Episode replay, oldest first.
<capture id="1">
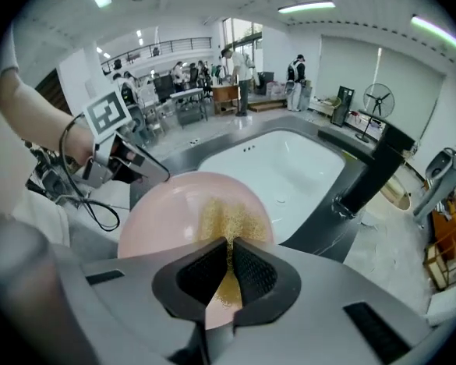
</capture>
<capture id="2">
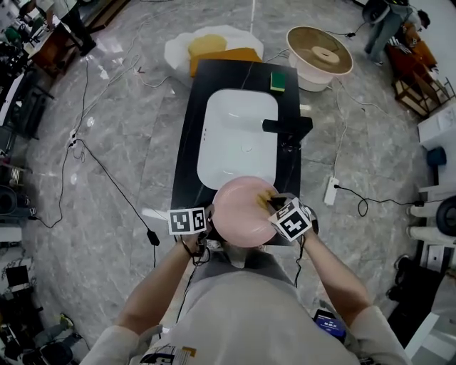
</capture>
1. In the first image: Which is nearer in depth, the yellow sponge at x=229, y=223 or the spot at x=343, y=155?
yellow sponge at x=229, y=223
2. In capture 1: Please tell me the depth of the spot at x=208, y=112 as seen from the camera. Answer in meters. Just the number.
2.90
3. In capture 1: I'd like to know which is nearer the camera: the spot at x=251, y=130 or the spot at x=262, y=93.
spot at x=251, y=130
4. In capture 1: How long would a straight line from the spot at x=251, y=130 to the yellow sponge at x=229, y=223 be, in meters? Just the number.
0.43
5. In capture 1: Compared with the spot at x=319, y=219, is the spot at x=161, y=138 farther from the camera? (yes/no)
yes
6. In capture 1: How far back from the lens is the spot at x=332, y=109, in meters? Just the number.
2.28
